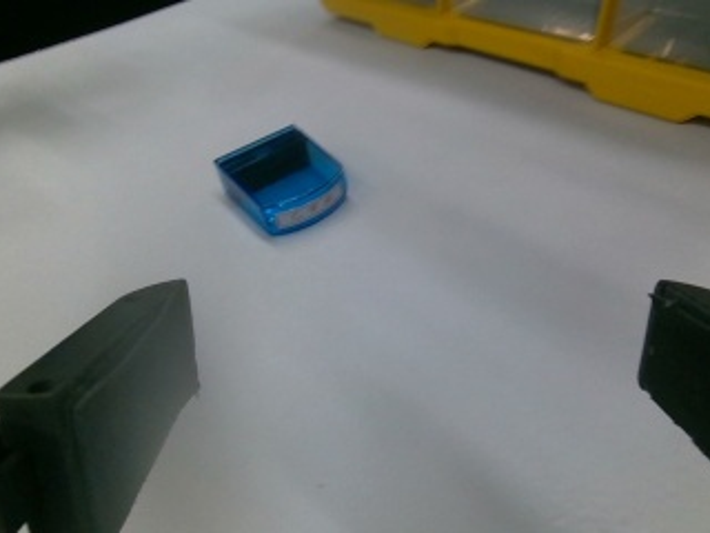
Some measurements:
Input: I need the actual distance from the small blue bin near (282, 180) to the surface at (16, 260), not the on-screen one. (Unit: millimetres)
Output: 142 mm.
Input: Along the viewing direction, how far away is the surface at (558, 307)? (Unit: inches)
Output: 7.3 in.
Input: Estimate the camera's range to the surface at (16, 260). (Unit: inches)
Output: 9.9 in.
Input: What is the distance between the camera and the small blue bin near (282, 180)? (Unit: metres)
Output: 0.264 m.
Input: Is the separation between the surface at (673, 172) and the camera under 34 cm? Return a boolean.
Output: True
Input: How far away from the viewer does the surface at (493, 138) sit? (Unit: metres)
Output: 0.273 m.
